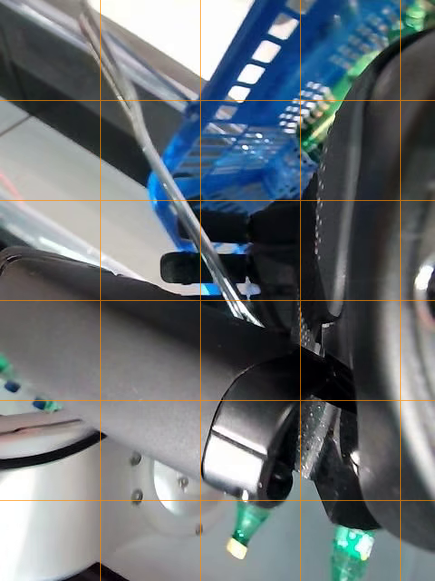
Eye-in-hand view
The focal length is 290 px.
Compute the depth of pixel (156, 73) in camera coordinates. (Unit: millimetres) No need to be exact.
721 mm
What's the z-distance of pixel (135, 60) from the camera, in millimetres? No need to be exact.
715 mm
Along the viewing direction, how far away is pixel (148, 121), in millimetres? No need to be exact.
752 mm
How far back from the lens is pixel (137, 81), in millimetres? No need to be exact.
690 mm
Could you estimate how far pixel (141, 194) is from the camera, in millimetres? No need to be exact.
919 mm
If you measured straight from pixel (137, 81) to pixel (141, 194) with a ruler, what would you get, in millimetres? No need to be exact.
298 mm
